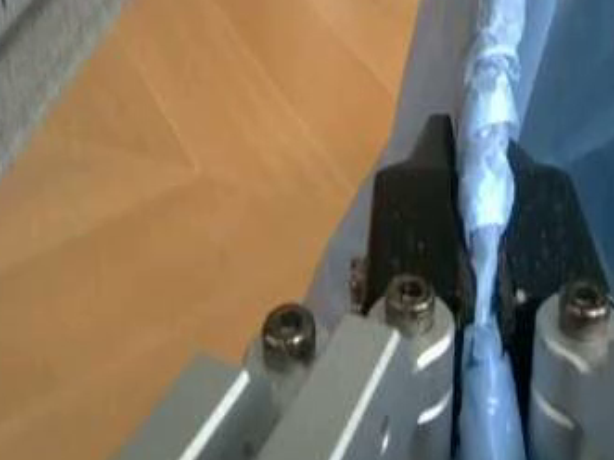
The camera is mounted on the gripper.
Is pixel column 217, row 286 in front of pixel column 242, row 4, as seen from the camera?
yes
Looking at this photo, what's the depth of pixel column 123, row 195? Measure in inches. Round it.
28 inches
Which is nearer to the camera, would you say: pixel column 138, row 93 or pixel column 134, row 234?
pixel column 134, row 234
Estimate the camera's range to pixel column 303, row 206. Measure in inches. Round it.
28 inches
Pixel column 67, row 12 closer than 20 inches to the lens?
no
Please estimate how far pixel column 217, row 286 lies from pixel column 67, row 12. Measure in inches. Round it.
17 inches
